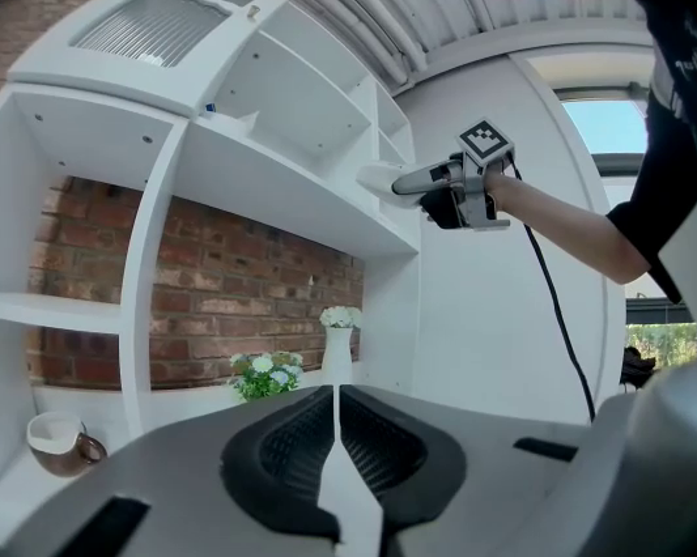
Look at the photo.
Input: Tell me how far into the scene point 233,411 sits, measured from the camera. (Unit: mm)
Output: About 67mm from the camera.
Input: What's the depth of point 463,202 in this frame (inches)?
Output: Maybe 11.1in.
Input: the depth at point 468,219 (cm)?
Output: 26.3cm, roughly.
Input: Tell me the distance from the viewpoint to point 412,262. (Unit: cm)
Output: I'd estimate 68.6cm.
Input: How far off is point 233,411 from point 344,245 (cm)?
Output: Looks like 61.7cm.
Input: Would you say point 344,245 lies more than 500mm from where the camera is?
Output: Yes
